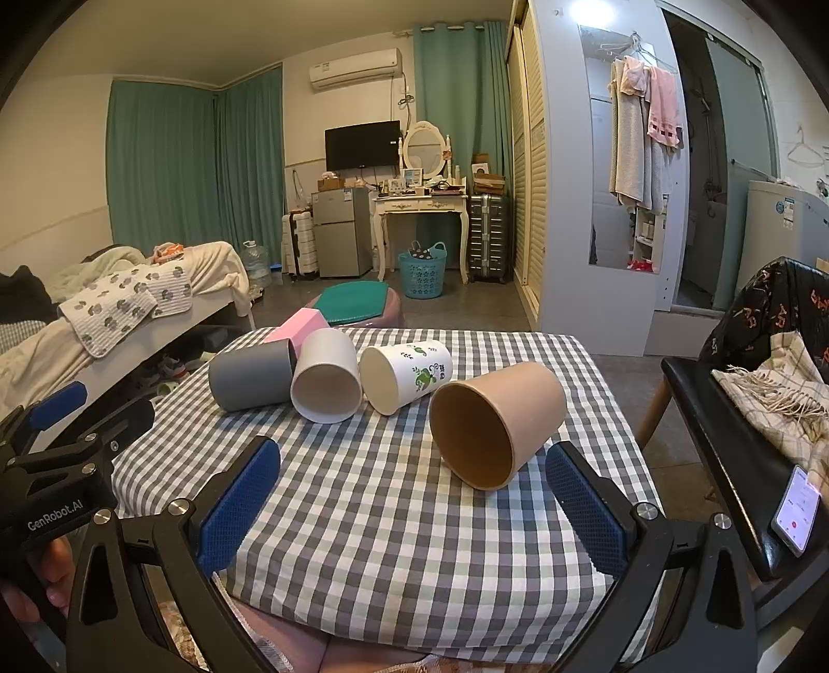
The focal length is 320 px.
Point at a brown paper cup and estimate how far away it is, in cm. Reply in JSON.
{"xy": [502, 405], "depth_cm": 20.0}
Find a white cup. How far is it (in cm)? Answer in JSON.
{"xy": [395, 375], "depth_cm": 29.0}
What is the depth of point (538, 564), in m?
0.16
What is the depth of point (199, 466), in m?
0.25
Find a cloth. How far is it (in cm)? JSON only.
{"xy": [369, 543], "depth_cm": 18.9}
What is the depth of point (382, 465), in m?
0.26
